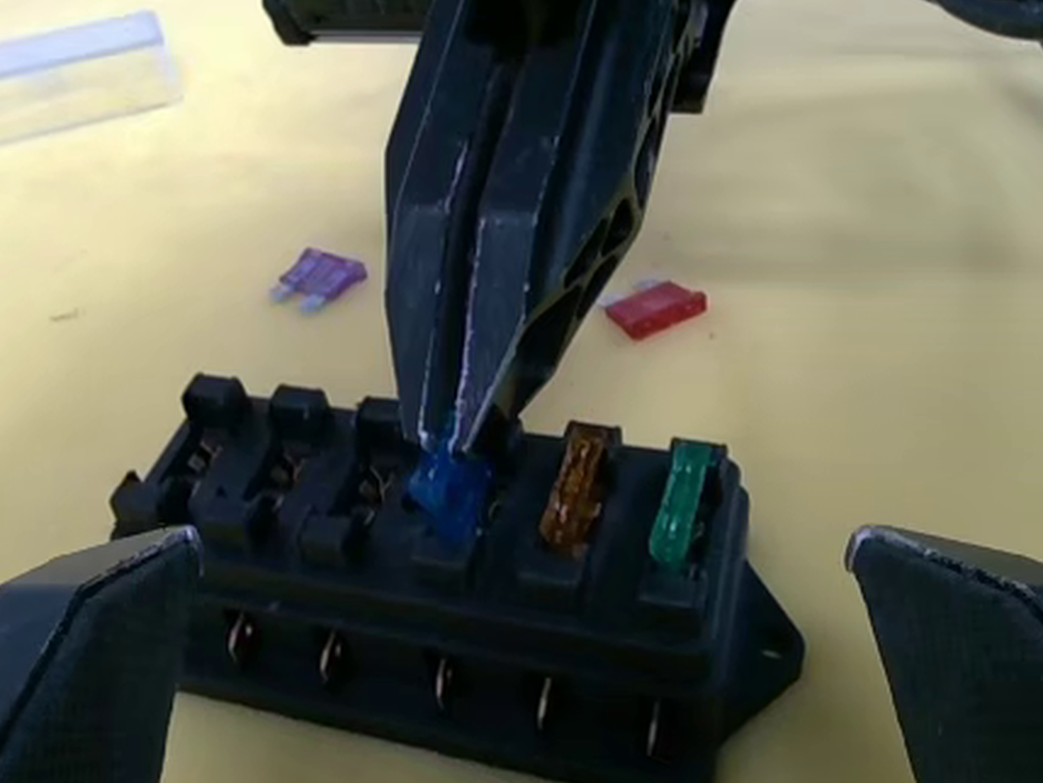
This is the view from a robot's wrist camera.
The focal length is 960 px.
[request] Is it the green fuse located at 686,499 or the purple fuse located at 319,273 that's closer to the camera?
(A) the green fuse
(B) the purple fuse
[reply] A
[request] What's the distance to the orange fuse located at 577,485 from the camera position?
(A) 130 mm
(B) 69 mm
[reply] A
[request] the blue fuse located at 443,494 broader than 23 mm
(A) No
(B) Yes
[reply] A
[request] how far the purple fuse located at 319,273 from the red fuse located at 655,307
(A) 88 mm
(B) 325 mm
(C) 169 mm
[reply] A
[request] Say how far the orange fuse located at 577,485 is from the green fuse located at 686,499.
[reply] 15 mm
